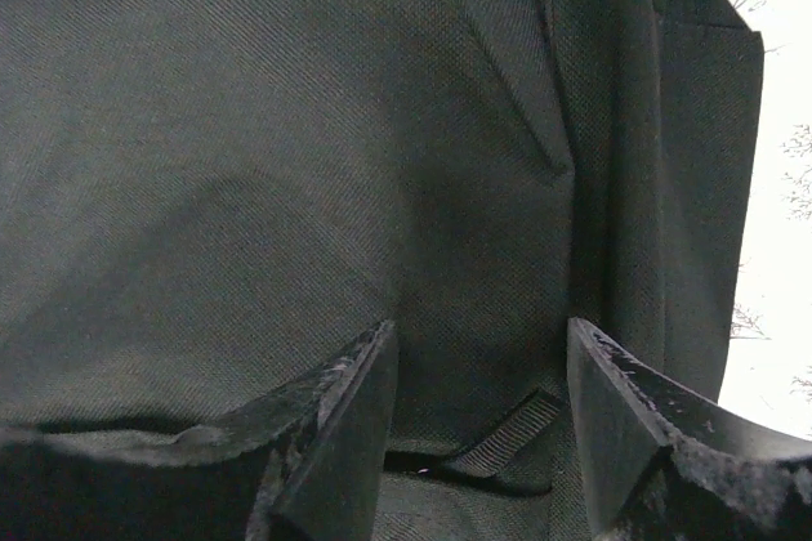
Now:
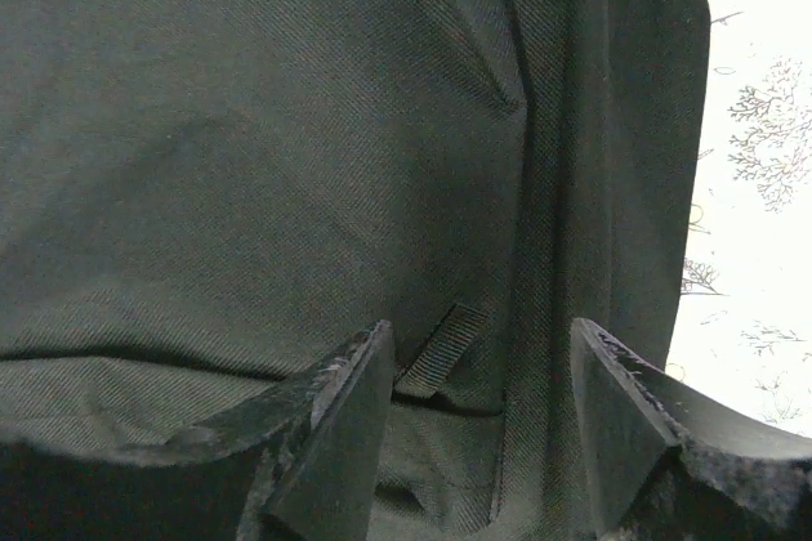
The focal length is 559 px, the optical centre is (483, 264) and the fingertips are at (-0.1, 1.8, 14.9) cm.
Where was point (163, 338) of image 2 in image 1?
[195, 408]
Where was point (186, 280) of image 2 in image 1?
[217, 352]
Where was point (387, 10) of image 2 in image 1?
[420, 69]
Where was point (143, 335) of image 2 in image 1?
[174, 406]
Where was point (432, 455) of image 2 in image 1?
[479, 535]
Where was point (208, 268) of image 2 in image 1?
[239, 339]
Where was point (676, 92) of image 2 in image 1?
[726, 133]
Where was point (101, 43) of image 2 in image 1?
[116, 104]
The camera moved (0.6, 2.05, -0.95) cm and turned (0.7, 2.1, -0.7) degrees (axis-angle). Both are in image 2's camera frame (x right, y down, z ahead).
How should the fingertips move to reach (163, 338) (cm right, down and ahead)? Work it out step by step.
Same point in image 1: (195, 408)
Lens distortion: small
Without the rotation = (195, 408) rotated by (-0.7, -2.1, 0.7) degrees = (166, 415)
Parallax in y = 415 - 338 = 77 px
Pixels from centre = 415 - 264 = 151 px
Depth = (focal length · move down - pixels from centre · move ahead) / parallax = (559 · 2.05 - 151 · (-0.95)) / 77 = (1145.95 - (-143.45)) / 77 = 1289.4 / 77 = 16.7 cm
Right of the camera = (x - centre x) · depth / focal length = (163 - 483) · 16.7 / 559 = -9.6 cm
Down from the camera = (y - centre y) · depth / focal length = (338 - 264) · 16.7 / 559 = 2.2 cm
From the fingertips = (right, down, depth) - fingertips = (-9.6, 2.2, 16.7) - (-0.1, 1.8, 14.9) = (-9.5, 0.4, 1.8) cm
Is that point where the fingertips would close? no
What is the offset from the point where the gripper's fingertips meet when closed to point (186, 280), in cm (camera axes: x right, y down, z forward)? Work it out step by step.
Same point in image 1: (217, 352)
Lens distortion: small
Without the rotation = (217, 352) rotated by (-0.7, -2.1, 0.7) degrees = (190, 357)
Parallax in y = 357 - 280 = 77 px
Pixels from centre = 357 - 264 = 93 px
Depth = (focal length · move down - pixels from centre · move ahead) / parallax = (559 · 2.05 - 93 · (-0.95)) / 77 = (1145.95 - (-88.35)) / 77 = 1234.3 / 77 = 16.0 cm
Right of the camera = (x - centre x) · depth / focal length = (186 - 483) · 16.0 / 559 = -8.5 cm
Down from the camera = (y - centre y) · depth / focal length = (280 - 264) · 16.0 / 559 = 0.5 cm
From the fingertips = (right, down, depth) - fingertips = (-8.5, 0.5, 16.0) - (-0.1, 1.8, 14.9) = (-8.4, -1.3, 1.1) cm
Is that point where the fingertips would close? no
